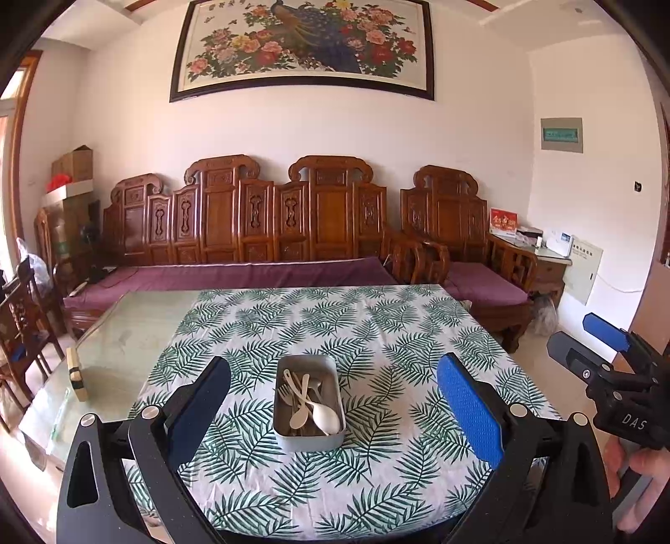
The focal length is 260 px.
The leaf-print tablecloth at 377,335 vs the side table at 540,260: is the first one farther from the camera?

No.

The carved wooden sofa at 251,234 vs the beige spoon at 300,414, which is nearer the lens?

The beige spoon, it seems.

The point at 452,396 and the fork at 286,393: which of them is farther from the lens?

The fork at 286,393 is deeper.

